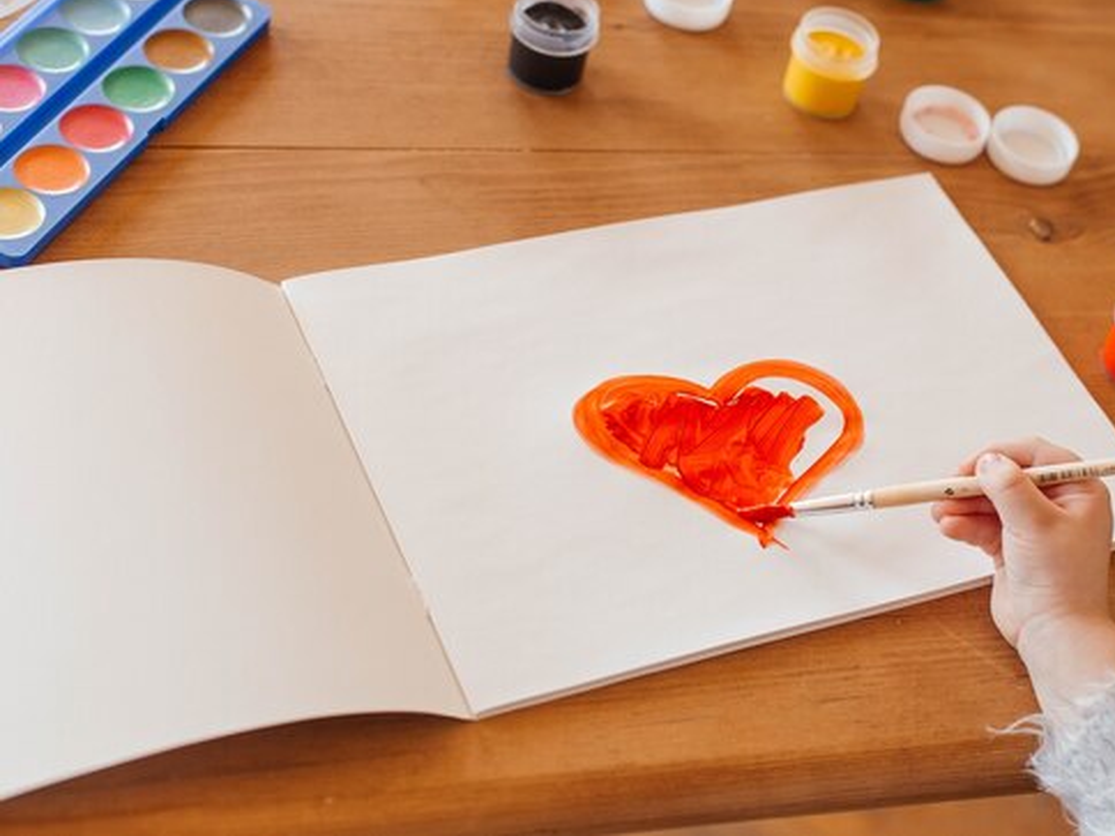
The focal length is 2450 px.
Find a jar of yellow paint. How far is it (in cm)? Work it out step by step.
Pixel: (830, 63)
Endpoints: (809, 114), (848, 10)
Apparent size = √((848 − 809)² + (114 − 10)²) = 111 px
Physical size ≈ 4.7 cm
Depth = focal length × physical size ÷ apparent size = 2450 × 4.7 ÷ 111 = 103.7 cm
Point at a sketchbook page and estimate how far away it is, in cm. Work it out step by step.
Pixel: (692, 314)
Endpoints: (367, 466), (1065, 369)
Apparent size = √((1065 − 367)² + (466 − 369)²) = 705 px
Physical size ≈ 26.0 cm
Depth = focal length × physical size ÷ apparent size = 2450 × 26.0 ÷ 705 = 90.4 cm
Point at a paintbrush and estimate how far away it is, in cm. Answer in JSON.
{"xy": [975, 487], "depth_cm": 87.7}
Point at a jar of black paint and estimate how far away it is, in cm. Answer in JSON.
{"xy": [551, 35], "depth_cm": 100.0}
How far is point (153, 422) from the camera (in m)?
0.825
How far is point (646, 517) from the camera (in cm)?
87.1
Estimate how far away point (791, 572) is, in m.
0.865
